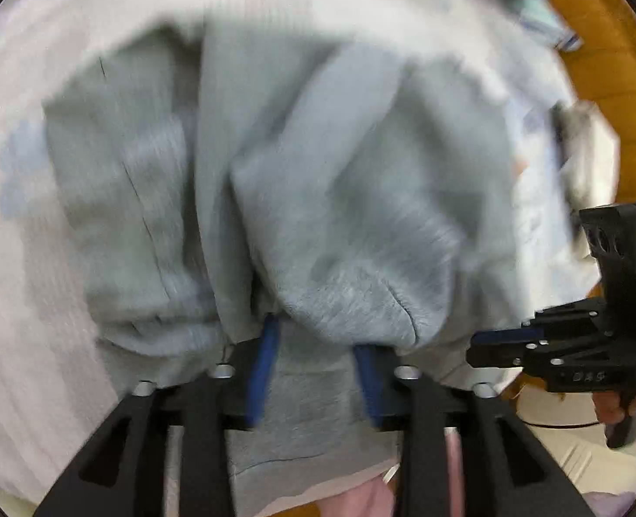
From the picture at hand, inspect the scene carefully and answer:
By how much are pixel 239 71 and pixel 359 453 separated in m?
0.34

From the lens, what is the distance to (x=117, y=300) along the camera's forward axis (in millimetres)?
136

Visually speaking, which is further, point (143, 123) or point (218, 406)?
point (143, 123)

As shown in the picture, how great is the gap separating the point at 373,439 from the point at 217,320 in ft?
0.64

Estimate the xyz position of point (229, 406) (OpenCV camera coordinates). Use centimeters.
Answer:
(-2.5, 4.2, 6.5)

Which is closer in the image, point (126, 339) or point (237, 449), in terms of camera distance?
point (126, 339)

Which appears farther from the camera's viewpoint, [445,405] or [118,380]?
[118,380]

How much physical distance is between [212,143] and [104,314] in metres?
0.13

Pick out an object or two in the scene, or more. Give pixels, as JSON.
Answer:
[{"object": "wooden floor", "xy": [610, 60]}, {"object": "large light grey garment", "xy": [314, 200]}, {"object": "white cover", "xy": [17, 279]}]

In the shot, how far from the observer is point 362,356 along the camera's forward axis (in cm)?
9.7

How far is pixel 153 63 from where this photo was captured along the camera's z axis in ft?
0.43

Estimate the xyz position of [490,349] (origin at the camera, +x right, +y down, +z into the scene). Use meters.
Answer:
(0.115, 0.061, 0.144)

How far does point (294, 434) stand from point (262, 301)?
0.12 metres

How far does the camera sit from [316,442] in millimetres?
194

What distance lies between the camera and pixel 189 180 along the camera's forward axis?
0.15 metres

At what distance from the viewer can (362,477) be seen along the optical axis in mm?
237

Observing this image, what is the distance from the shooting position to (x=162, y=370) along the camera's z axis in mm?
148

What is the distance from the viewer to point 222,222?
0.465 feet
